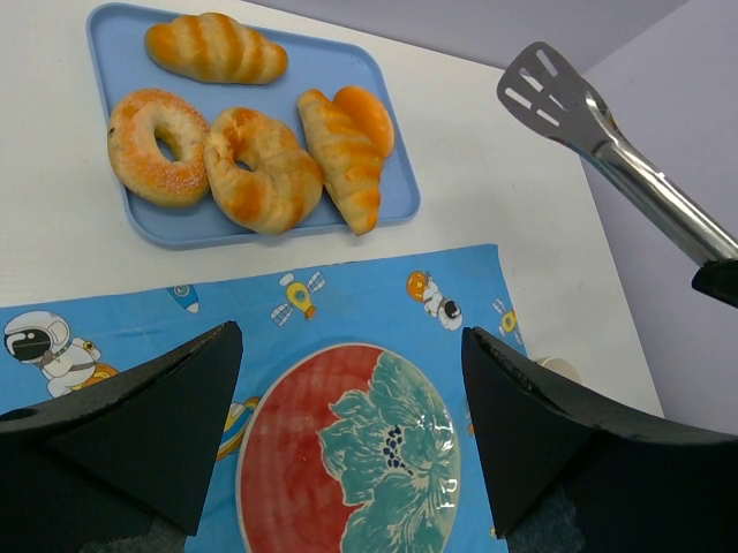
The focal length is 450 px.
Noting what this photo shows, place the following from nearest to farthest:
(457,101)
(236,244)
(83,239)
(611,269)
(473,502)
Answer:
(83,239) < (236,244) < (473,502) < (457,101) < (611,269)

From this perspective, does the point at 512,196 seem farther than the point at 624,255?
No

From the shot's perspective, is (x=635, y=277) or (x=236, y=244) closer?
(x=236, y=244)

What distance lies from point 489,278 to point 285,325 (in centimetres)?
28.4

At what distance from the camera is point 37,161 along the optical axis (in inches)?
12.94

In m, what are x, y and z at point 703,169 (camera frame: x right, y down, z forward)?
(0.505, -0.164, 0.669)

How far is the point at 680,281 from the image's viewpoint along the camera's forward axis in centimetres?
70.2

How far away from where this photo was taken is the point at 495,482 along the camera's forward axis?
4.54 inches

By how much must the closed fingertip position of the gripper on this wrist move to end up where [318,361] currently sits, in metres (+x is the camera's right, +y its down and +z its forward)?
(-0.035, 0.052, 0.234)

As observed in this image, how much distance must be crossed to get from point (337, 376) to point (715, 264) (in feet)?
0.92

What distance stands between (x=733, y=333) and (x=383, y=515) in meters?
0.60

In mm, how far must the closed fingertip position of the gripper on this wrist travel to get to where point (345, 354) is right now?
255

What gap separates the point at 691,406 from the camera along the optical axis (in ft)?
2.32

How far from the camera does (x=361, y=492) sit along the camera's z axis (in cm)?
38.8

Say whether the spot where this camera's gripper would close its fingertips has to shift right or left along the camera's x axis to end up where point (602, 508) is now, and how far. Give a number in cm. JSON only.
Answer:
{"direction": "right", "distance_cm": 4.0}

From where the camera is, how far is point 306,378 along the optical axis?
0.38 m

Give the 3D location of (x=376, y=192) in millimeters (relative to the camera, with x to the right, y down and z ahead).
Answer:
(9, -82, 430)

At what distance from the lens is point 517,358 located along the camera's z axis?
0.11 meters

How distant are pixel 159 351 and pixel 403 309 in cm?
23.9

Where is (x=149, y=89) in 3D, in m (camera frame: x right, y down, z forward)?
(-0.171, -0.149, 0.351)

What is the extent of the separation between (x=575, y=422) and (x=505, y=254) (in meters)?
0.55

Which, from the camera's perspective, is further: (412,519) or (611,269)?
(611,269)

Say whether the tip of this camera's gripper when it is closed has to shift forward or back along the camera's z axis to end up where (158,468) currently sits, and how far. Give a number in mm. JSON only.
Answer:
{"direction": "back", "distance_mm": 58}

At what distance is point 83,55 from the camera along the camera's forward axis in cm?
36.5

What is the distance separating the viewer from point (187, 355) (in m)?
0.11

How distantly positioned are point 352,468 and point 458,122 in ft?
1.51

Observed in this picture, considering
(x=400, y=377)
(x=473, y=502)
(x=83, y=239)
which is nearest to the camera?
(x=83, y=239)
